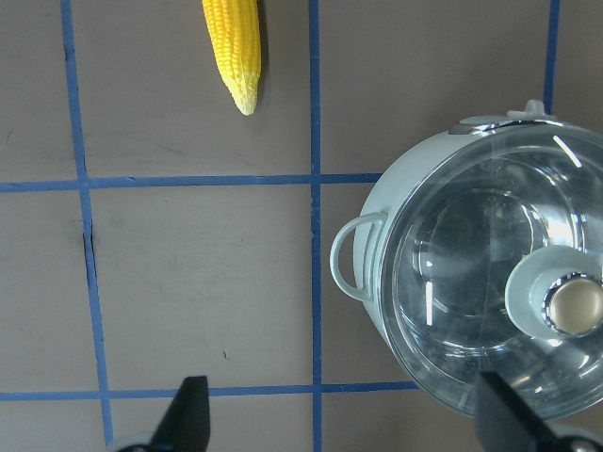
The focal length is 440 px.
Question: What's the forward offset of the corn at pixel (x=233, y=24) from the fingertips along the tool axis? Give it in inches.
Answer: Around 9.8 inches

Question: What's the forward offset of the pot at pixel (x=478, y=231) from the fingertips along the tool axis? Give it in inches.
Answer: Around 10.5 inches

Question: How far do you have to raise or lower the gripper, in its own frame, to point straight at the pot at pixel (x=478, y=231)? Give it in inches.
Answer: 1.0 inches up

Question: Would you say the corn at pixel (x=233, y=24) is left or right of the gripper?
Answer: Left

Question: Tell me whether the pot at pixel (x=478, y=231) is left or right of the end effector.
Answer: Right

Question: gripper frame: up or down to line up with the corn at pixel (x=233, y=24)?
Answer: Up

